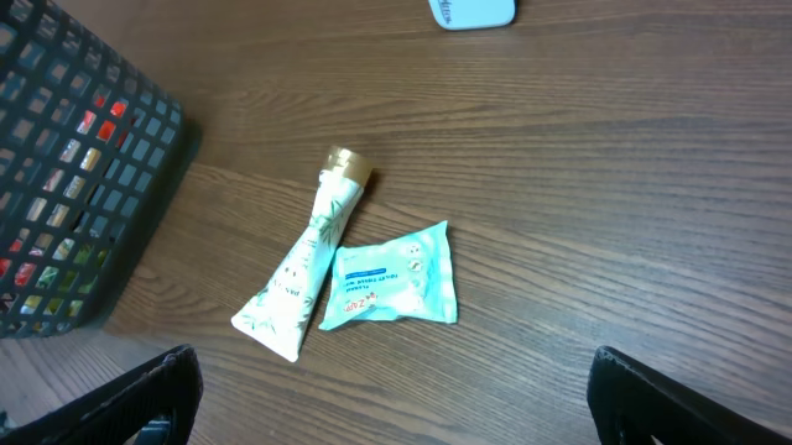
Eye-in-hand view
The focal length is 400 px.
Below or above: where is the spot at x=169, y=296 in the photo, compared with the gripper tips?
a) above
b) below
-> a
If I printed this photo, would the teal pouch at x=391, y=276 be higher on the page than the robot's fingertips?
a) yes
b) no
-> a
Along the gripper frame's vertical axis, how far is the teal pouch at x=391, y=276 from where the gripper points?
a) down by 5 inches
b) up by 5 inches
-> a
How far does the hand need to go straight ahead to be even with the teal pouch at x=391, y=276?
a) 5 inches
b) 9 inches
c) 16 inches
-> b
